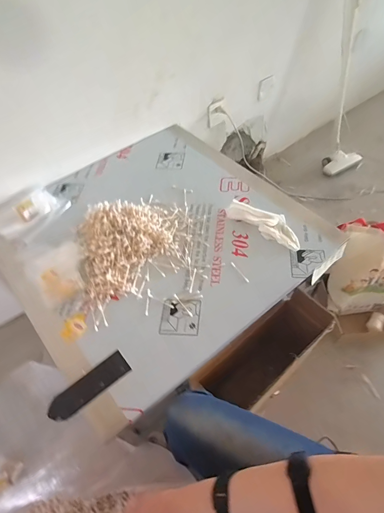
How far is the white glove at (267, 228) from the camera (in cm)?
85.4
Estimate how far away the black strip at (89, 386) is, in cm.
63.9
